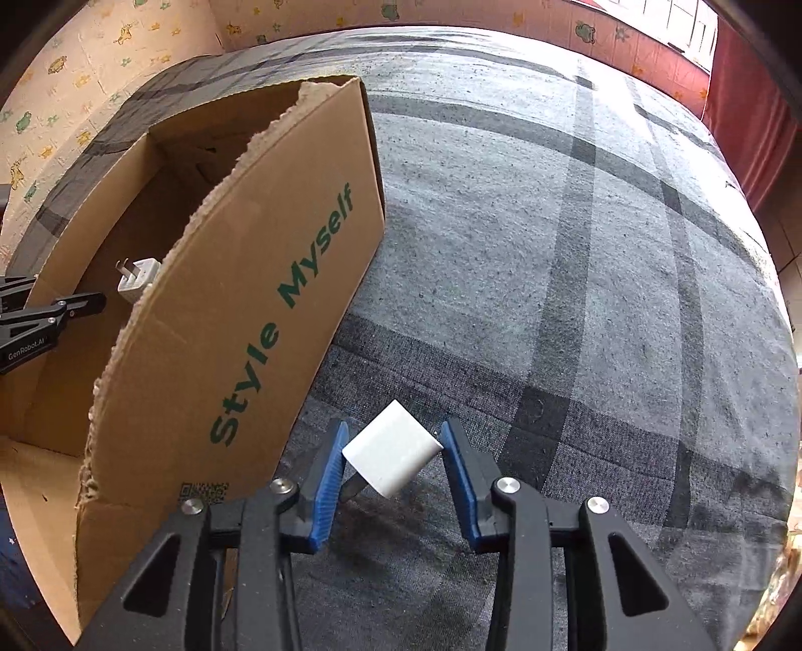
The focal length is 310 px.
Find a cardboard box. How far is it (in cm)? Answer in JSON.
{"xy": [201, 387], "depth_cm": 8.6}
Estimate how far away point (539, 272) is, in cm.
18.0
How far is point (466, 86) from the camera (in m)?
0.299
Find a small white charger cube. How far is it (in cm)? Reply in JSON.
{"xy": [394, 446], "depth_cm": 10.5}
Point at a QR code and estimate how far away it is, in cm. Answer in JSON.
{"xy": [213, 494], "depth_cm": 9.9}
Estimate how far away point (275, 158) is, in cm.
8.4
